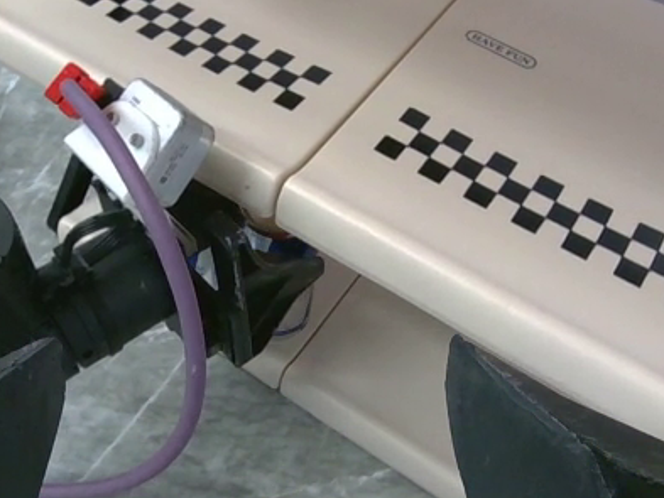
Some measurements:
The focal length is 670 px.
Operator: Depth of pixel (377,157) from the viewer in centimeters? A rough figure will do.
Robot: Somewhere near 33 cm.
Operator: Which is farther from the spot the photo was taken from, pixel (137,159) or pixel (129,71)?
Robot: I think pixel (129,71).
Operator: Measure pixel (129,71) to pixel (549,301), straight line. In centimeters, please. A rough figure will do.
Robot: Best guess: 24 cm.
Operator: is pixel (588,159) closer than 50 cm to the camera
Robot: yep
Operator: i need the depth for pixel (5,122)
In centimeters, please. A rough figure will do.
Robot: That's 63 cm.
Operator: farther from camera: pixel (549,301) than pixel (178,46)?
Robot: nope
